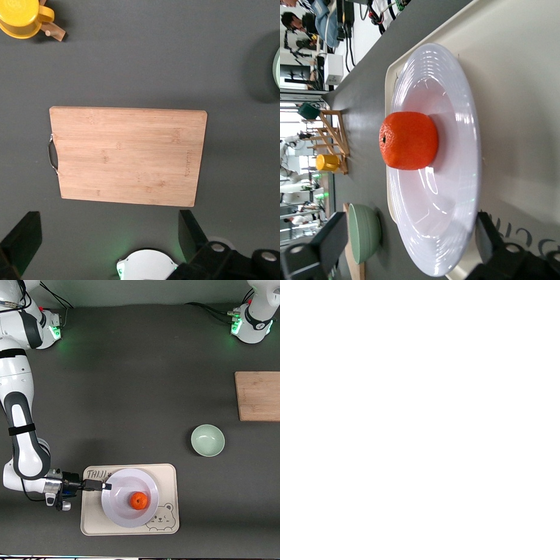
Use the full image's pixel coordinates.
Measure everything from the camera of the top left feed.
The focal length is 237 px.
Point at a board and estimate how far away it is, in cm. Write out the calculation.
Position in the image: (129, 156)
Endpoints: (57, 154), (201, 159)
Size in pixels = √((201 − 57)² + (159 − 154)²) = 144 px
Physical size ≈ 32.6 cm
Depth = focal length × physical size ÷ size in pixels = 237 × 32.6 ÷ 144 = 53.7 cm
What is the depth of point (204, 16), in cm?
42.0
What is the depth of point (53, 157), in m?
0.564
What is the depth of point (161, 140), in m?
0.507
